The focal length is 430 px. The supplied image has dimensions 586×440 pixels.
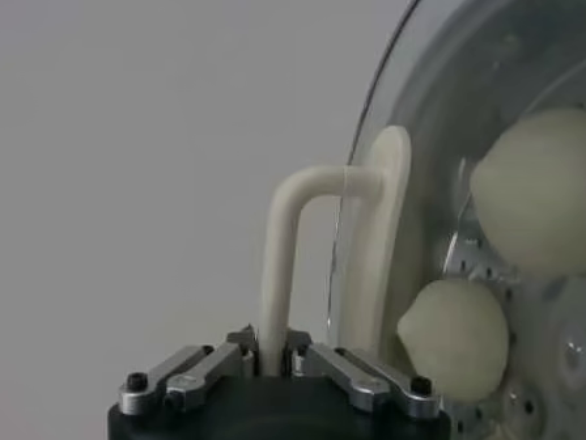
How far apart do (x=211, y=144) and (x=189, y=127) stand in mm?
31

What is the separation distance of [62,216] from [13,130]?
10.9cm

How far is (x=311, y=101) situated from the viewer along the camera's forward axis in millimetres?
486

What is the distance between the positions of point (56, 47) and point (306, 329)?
1.380 feet

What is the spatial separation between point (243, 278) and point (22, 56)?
1.132 feet

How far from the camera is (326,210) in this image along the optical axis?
49.8 centimetres

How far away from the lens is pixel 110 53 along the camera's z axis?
1.493 ft

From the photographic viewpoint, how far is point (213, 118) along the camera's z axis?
47.4 centimetres

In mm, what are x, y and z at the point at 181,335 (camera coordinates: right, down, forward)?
(-131, 135, 490)

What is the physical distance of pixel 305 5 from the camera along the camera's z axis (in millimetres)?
477

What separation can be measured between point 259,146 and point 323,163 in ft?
0.244

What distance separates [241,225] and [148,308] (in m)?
0.144

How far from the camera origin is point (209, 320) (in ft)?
1.615

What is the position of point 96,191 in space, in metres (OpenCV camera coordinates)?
(-0.222, -0.032, 0.466)

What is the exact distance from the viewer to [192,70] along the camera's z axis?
46.7 cm

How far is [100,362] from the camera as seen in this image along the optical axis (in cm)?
48.1

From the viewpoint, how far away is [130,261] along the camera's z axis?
0.476 meters

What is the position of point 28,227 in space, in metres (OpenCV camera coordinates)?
(-0.303, 0.008, 0.463)
